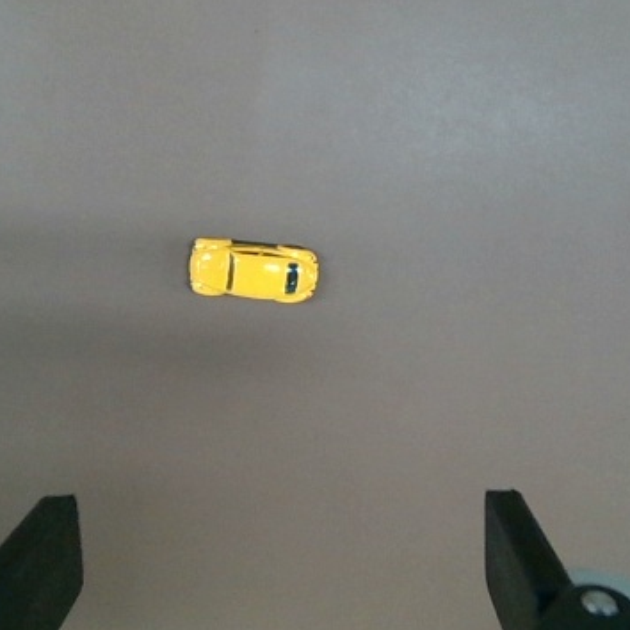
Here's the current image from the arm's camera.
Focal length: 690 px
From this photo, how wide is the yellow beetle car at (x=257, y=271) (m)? approximately 0.043 m
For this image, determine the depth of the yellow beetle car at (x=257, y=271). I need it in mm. approximately 549 mm
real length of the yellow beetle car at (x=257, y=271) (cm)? approximately 10.2 cm
